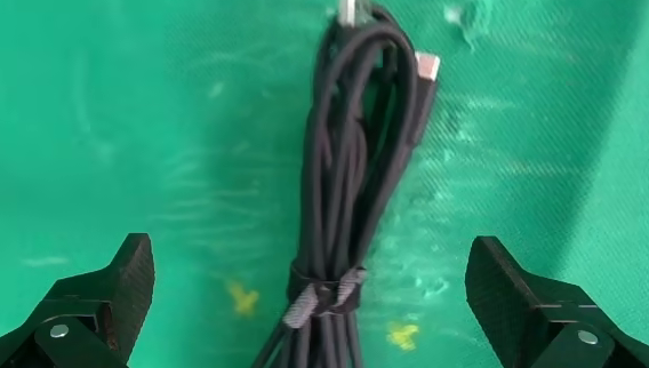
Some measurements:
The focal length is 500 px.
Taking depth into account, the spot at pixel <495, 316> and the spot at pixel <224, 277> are 10.4 cm apart.
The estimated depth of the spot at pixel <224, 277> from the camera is 19.6 cm.
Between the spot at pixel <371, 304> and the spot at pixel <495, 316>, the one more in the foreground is the spot at pixel <495, 316>.
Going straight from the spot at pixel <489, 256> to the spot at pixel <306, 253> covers 5.8 cm.
